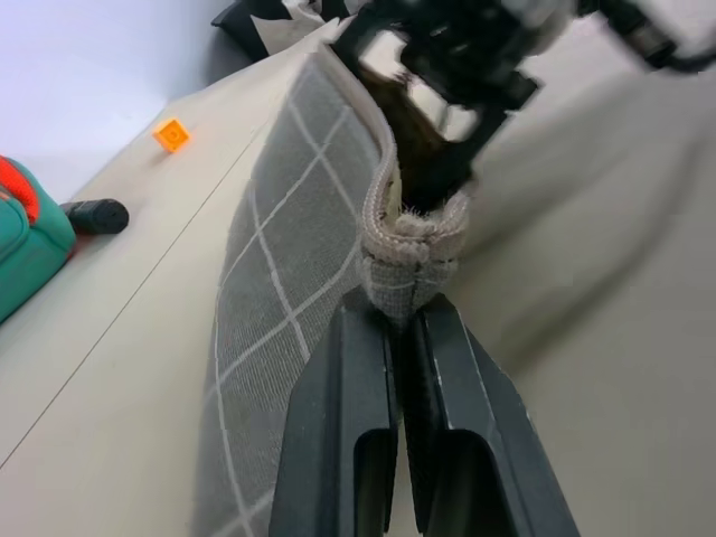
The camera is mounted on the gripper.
The camera is separated from the point at (312,284) by 135mm.
The camera's distance to the point at (162,138) comes out to 551mm.
Of the point at (266,218) and the point at (354,125), the lower depth value goes to the point at (354,125).
The point at (582,354) has a depth from the camera of 141mm.
Relative to the camera, the point at (246,349) sits at a depth of 146mm.
The depth of the point at (454,340) is 70mm.
Measured point to point, the point at (454,340) and the point at (582,354) are 93mm apart.
